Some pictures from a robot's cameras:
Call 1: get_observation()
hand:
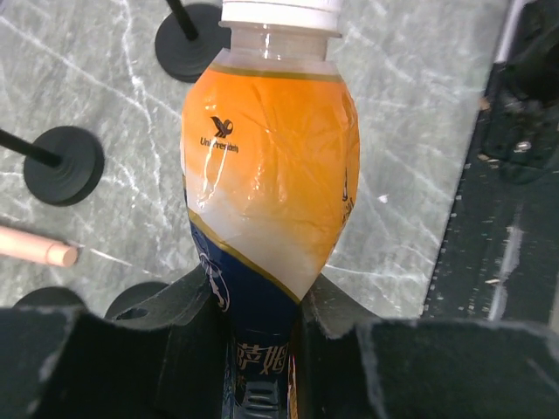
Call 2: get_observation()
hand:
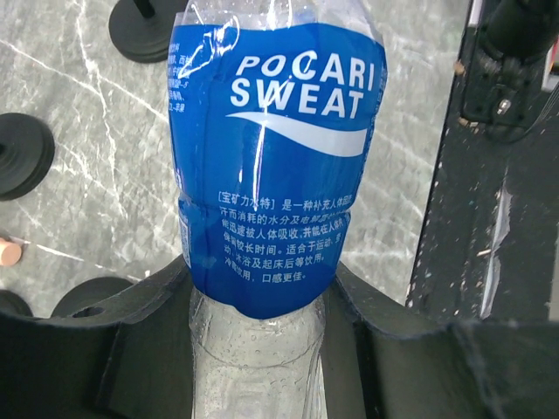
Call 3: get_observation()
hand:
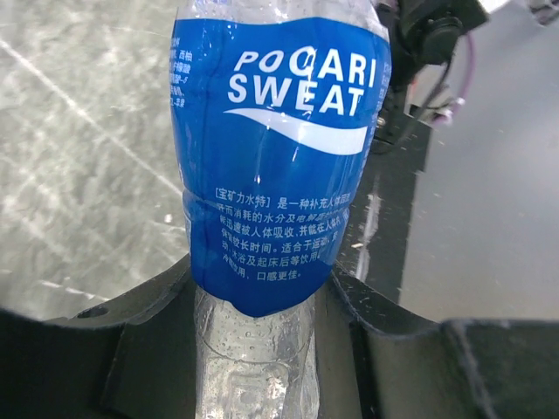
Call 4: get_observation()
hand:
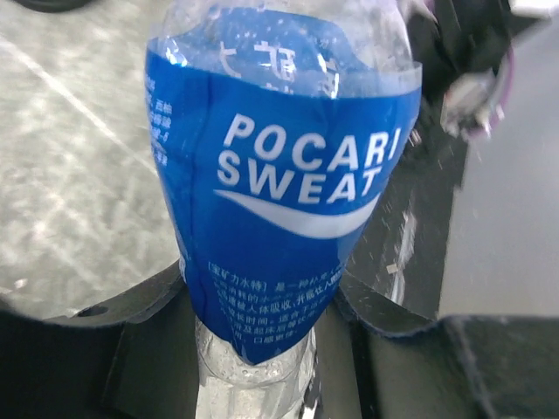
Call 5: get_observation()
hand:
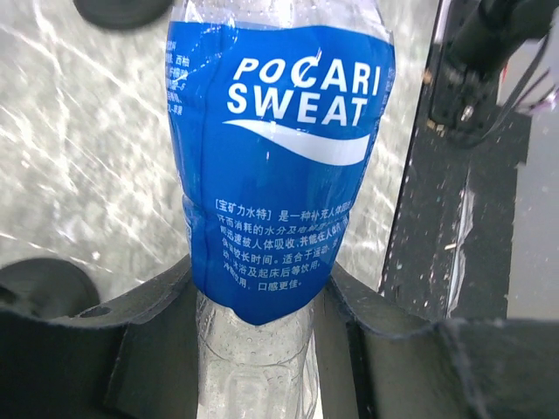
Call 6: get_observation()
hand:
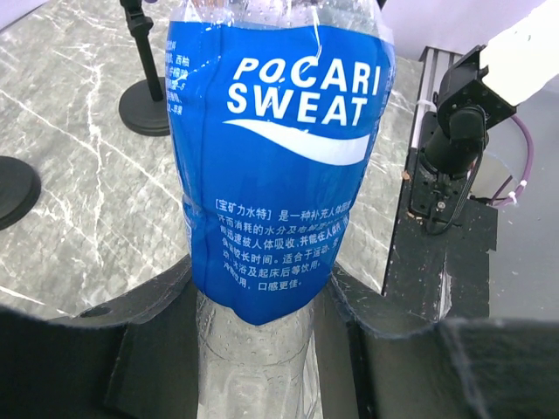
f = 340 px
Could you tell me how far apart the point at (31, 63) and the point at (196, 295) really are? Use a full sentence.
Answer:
distance from the point at (31, 63) to the point at (196, 295) is roughly 25.1 inches
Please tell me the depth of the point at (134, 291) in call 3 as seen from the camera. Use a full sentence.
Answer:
The depth of the point at (134, 291) in call 3 is 3.7 inches.
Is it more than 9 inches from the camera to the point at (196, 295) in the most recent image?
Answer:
no
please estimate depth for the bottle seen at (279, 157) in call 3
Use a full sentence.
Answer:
The bottle seen at (279, 157) in call 3 sits 2.9 inches from the camera.
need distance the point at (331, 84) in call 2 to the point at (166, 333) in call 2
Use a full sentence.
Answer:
The real-world distance between the point at (331, 84) in call 2 and the point at (166, 333) in call 2 is approximately 2.9 inches.
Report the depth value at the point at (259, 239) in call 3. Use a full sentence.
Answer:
The camera depth at the point at (259, 239) in call 3 is 3.2 inches.
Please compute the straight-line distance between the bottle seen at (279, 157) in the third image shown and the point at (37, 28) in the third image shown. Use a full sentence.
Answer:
The point at (37, 28) in the third image shown lies at a distance from the bottle seen at (279, 157) in the third image shown of about 15.2 inches.
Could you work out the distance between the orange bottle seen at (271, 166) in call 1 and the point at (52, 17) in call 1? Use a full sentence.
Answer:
The actual distance between the orange bottle seen at (271, 166) in call 1 and the point at (52, 17) in call 1 is close to 24.4 inches.
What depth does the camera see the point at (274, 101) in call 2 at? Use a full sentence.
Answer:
The distance between the lens and the point at (274, 101) in call 2 is 2.8 inches.
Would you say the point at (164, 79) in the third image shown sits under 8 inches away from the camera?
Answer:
no
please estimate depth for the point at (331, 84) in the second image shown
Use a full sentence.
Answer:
The point at (331, 84) in the second image shown lies at roughly 2.8 inches from the camera.
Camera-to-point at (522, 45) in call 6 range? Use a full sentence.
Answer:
The point at (522, 45) in call 6 lies at roughly 12.5 inches from the camera.
